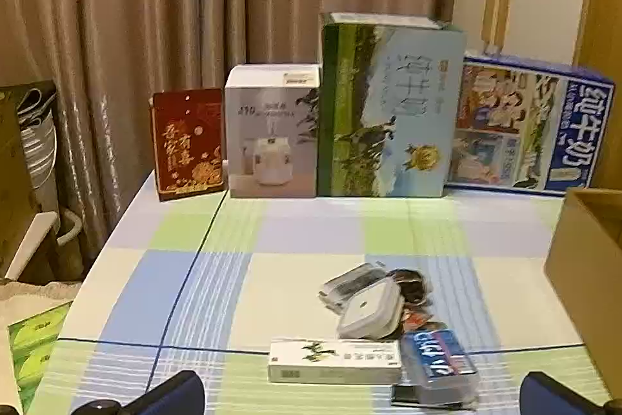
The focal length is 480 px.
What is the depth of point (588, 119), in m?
0.728
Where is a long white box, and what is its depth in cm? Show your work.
Position in the image: (334, 361)
Endpoints: (268, 359), (402, 364)
Span in pixels = sqrt((402 - 268)^2 + (364 - 359)^2) = 134 px
Real span: about 12.7 cm
Depth = focal length * real span / span in pixels = 480 * 12.7 / 134 = 45.5 cm
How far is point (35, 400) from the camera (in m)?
0.384
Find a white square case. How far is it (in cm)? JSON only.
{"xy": [373, 308], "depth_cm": 47.3}
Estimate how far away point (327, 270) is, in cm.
59.8
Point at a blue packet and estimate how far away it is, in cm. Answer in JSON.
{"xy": [439, 366], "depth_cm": 42.9}
